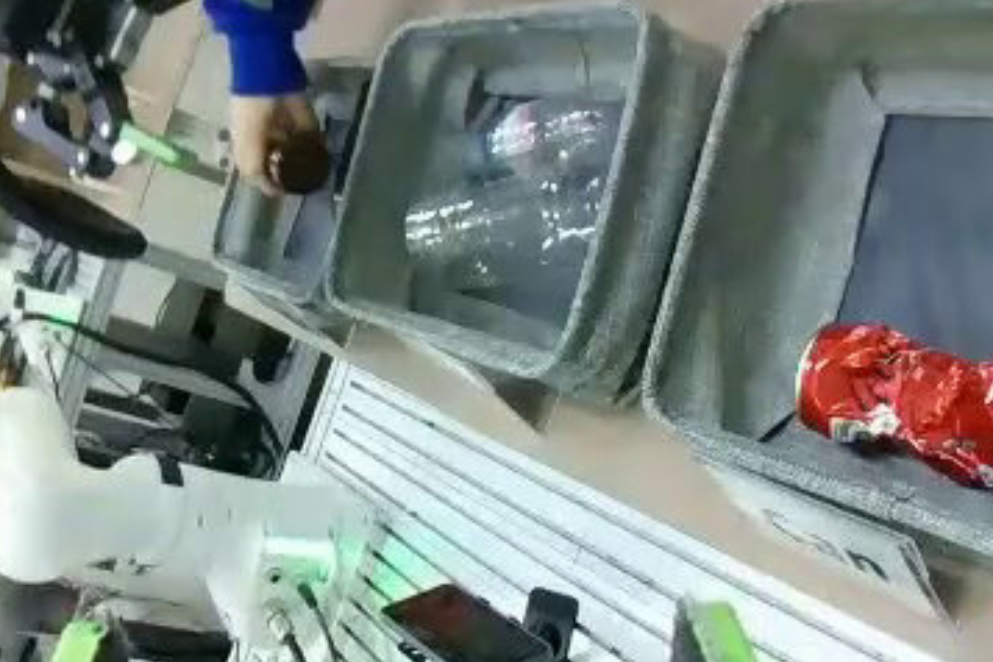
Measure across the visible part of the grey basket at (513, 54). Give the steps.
Real span ≈ 22.5 cm
Opposite edges: (470, 359), (566, 5)
Apparent span = √((566 − 470)² + (359 − 5)²) = 367 px
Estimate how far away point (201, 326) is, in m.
2.771
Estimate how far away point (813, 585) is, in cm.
45.5
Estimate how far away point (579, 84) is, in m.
0.660
